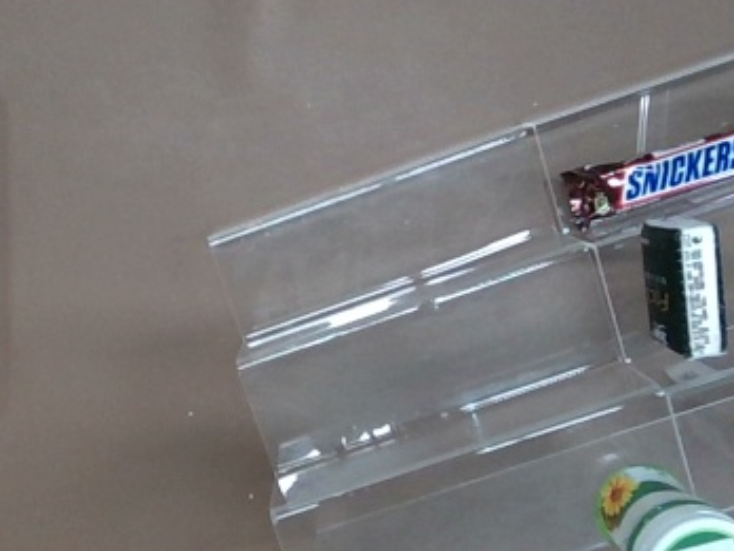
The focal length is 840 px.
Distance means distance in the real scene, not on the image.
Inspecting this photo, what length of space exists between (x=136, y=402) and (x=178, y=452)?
0.049 m

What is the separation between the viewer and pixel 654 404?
49.8 cm

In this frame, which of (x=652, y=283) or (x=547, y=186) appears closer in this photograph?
(x=652, y=283)

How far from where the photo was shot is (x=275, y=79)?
578mm

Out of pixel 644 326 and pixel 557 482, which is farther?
pixel 644 326

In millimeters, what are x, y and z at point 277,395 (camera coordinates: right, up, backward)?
(-65, -87, -600)

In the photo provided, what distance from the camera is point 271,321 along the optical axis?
1.946ft

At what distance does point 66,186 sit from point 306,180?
0.563 feet

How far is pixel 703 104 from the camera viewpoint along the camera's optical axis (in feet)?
1.934

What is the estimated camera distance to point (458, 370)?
60.3cm

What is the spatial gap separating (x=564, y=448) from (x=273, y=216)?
0.809 feet

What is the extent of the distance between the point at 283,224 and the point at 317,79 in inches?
4.06

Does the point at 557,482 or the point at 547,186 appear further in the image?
the point at 547,186

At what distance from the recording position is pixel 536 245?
59.1 cm

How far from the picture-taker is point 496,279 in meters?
0.592

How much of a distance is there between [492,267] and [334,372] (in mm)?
133

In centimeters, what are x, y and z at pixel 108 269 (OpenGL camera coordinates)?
(-18.5, 0.5, -58.9)

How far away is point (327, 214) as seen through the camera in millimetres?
585

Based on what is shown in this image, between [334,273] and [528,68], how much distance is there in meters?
0.192

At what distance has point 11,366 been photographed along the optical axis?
0.593 m

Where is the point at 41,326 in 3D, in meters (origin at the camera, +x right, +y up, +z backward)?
(-0.237, -0.037, -0.591)
